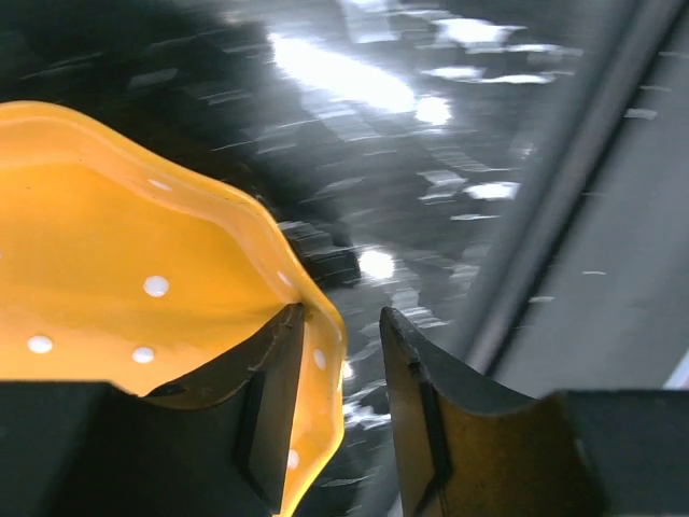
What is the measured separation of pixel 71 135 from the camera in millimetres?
112

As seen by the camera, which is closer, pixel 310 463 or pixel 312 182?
pixel 312 182

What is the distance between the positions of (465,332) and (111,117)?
161 mm

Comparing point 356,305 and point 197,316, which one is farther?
point 356,305

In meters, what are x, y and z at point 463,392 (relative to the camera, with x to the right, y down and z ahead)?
(0.021, 0.023, 0.074)

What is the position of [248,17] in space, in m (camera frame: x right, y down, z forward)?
(-0.028, -0.071, 0.120)

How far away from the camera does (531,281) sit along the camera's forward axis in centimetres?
19.1

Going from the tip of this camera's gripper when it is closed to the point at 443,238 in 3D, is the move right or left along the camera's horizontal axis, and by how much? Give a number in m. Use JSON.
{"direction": "right", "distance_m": 0.041}

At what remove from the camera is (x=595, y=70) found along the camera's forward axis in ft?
0.519

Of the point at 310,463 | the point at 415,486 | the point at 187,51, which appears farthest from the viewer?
the point at 310,463

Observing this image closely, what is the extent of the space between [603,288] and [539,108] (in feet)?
0.317

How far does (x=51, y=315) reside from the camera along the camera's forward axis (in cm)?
13.3

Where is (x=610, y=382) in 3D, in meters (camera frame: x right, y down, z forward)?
(0.145, 0.066, 0.228)

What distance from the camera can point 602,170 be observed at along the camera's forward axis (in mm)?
174

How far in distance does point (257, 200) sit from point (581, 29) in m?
0.131

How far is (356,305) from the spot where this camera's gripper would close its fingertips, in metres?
0.022

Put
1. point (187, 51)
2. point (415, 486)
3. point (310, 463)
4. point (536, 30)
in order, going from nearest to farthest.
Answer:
1. point (415, 486)
2. point (187, 51)
3. point (536, 30)
4. point (310, 463)

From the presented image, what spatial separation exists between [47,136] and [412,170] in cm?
11.2

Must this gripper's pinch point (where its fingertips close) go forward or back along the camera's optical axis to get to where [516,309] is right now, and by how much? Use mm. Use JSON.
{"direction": "forward", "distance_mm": 46}

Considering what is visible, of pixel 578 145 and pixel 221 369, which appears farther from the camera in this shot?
pixel 578 145

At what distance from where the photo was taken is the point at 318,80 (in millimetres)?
132

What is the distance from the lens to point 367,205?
0.154 meters

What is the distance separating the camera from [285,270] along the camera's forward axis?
0.459 feet

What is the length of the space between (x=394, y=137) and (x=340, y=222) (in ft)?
0.116

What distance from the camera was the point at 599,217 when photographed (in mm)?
183

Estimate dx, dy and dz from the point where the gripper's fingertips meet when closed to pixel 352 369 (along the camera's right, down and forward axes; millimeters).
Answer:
(5, 27, 34)

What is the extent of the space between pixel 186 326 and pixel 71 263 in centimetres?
4.1
